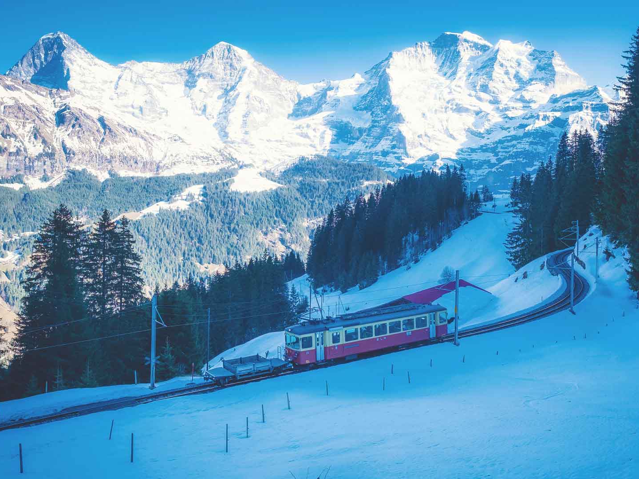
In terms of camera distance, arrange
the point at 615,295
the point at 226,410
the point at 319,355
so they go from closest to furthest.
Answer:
the point at 226,410 → the point at 319,355 → the point at 615,295

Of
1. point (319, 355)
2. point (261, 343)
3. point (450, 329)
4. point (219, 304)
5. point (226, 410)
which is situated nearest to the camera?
point (226, 410)

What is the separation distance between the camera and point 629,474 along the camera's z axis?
1284 centimetres

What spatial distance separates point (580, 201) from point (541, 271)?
16816mm

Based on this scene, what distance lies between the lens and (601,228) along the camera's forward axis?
54.0 m

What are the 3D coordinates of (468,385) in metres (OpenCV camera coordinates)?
(8.52, 8.29, 25.18)

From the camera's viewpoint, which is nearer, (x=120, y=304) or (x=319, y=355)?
(x=319, y=355)

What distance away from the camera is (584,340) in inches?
1228

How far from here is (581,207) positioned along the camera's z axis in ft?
219

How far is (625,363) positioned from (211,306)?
58.5 m

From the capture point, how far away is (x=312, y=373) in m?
31.0

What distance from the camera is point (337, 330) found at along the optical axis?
3299 centimetres

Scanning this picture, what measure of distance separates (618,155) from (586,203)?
24197 millimetres

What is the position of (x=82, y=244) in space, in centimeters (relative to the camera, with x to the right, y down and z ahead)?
(-2346, 47, 4697)

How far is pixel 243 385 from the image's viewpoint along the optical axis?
29206 mm

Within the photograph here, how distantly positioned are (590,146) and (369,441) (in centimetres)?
7526

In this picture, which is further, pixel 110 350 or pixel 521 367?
pixel 110 350

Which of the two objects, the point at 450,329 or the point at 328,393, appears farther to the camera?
the point at 450,329

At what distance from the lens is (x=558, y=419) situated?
692 inches

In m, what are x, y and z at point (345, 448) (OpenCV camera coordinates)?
(1.02, 8.10, 17.52)

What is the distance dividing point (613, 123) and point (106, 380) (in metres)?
85.0

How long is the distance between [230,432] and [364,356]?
1545 centimetres

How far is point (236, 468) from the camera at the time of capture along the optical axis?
1702 cm
